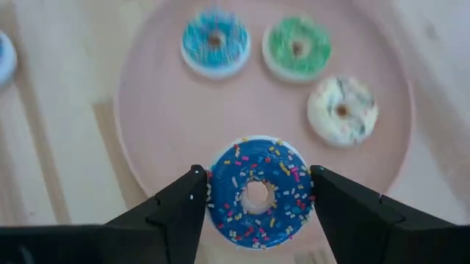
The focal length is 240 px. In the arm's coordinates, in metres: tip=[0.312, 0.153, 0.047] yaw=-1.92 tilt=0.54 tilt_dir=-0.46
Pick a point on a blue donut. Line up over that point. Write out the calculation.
Blue donut: pixel (263, 160)
Going straight down, the gripper lands at: (258, 174)
Error right in the image ~ 0.000 m
Error up in the image ~ 0.005 m
Image right, in the arm's axes = (cos(yaw), sin(yaw)) = (cos(-1.92), sin(-1.92)) = (-0.342, -0.940)
Image up, in the arm's axes = (-sin(yaw), cos(yaw)) = (0.940, -0.342)
Move = error right * image right + error up * image up = 0.000 * (-0.342, -0.940) + 0.005 * (0.940, -0.342) = (0.005, -0.002) m
Goal = tip + move = (0.312, 0.153) + (0.005, -0.002) = (0.317, 0.151) m
Distance to move = sqrt(0.005**2 + (-0.002)**2) = 0.005 m
Lined up already (within 0.02 m)? 0.005 < 0.02, so yes
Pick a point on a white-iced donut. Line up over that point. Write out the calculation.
White-iced donut: pixel (343, 109)
Going straight down, the gripper lands at: (258, 174)
Error right in the image ~ 0.065 m
Error up in the image ~ 0.044 m
Image right, in the arm's axes = (cos(yaw), sin(yaw)) = (cos(-1.92), sin(-1.92)) = (-0.342, -0.940)
Image up, in the arm's axes = (-sin(yaw), cos(yaw)) = (0.940, -0.342)
Move = error right * image right + error up * image up = 0.065 * (-0.342, -0.940) + 0.044 * (0.940, -0.342) = (0.019, -0.076) m
Goal = tip + move = (0.312, 0.153) + (0.019, -0.076) = (0.331, 0.077) m
Distance to move = sqrt(0.019**2 + (-0.076)**2) = 0.078 m
Lined up already (within 0.02 m)? 0.078 >= 0.02, so no
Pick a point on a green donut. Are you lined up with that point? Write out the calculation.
Green donut: pixel (299, 46)
Going straight down, the gripper lands at: (258, 174)
Error right in the image ~ 0.038 m
Error up in the image ~ 0.089 m
Image right, in the arm's axes = (cos(yaw), sin(yaw)) = (cos(-1.92), sin(-1.92)) = (-0.342, -0.940)
Image up, in the arm's axes = (-sin(yaw), cos(yaw)) = (0.940, -0.342)
Move = error right * image right + error up * image up = 0.038 * (-0.342, -0.940) + 0.089 * (0.940, -0.342) = (0.071, -0.066) m
Goal = tip + move = (0.312, 0.153) + (0.071, -0.066) = (0.383, 0.087) m
Distance to move = sqrt(0.071**2 + (-0.066)**2) = 0.097 m
Lined up (within 0.02 m)? 0.097 >= 0.02, so no
